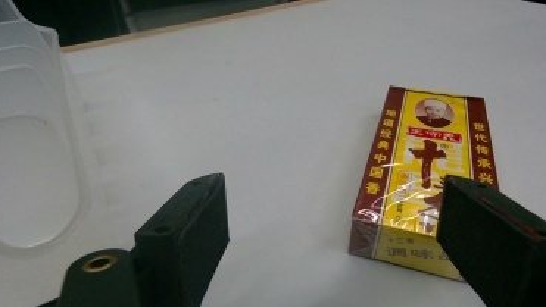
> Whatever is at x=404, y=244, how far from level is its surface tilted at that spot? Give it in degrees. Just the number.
87
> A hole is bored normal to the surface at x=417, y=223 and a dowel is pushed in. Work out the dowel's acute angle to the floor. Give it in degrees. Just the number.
89
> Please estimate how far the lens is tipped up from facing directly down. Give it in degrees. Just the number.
52
